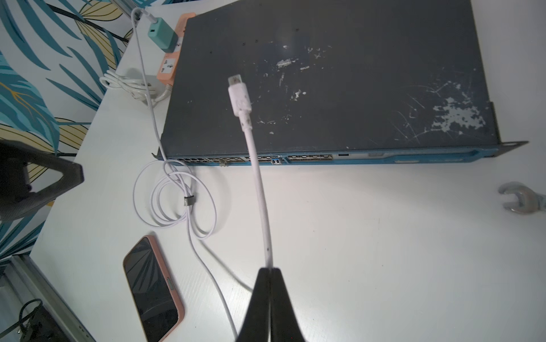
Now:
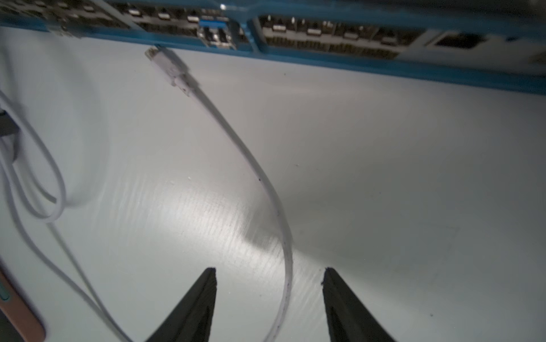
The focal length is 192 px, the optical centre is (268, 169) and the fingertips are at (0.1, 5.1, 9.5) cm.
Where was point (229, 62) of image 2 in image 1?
[279, 167]
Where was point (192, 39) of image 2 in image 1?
[267, 162]
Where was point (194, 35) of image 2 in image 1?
[267, 161]
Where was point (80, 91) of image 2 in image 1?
[222, 184]
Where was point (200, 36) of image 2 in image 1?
[270, 161]
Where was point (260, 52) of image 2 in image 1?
[289, 163]
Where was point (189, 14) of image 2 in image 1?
[267, 156]
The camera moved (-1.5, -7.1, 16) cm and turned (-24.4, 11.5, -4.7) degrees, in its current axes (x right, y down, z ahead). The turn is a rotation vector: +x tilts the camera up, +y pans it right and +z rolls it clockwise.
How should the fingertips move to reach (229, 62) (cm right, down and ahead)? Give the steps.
In image 1: (279, 167)
Lens distortion: small, but non-square pixels can throw off triangulation
Depth by eye ≈ 10.8 cm
Right of the camera ≈ -2.2 cm
Down from the camera ≈ -5.6 cm
Offset = (right, down, depth) - fingertips = (-2.2, -5.6, 10.8) - (0.1, 5.1, 9.5) = (-2.3, -10.7, 1.3) cm
Between the fingers? no
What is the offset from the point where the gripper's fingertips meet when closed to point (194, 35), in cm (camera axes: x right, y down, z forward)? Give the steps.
In image 1: (267, 161)
Lens distortion: small
Without the rotation = (267, 161) rotated by (24.4, -11.5, 4.7) degrees = (229, 69)
Parallax in x = 229 - 194 = 35 px
Pixels from centre = 229 - 268 = -39 px
Depth = (focal length * move right - pixels from centre * move ahead) / parallax = (192 * (-1.5) - (-39) * 16) / 35 = (-288 - (-624)) / 35 = 336 / 35 = 9.6 cm
Right of the camera ≈ -3.7 cm
Down from the camera ≈ -6.2 cm
Offset = (right, down, depth) - fingertips = (-3.7, -6.2, 9.6) - (0.1, 5.1, 9.5) = (-3.8, -11.3, 0.1) cm
Between the fingers? no
